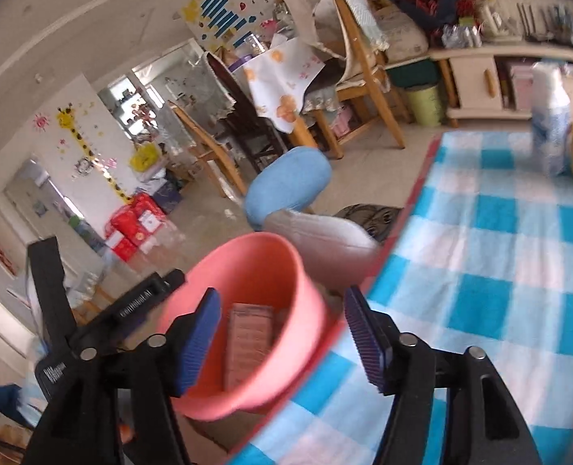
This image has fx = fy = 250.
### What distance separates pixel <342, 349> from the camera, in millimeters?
200 mm

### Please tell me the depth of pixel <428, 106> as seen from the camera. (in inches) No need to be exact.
43 in

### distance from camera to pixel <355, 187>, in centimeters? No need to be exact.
120 cm

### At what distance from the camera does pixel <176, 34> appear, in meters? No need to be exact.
2.88 m

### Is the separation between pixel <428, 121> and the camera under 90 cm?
No

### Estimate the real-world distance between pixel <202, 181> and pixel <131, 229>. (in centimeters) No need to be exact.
105 cm

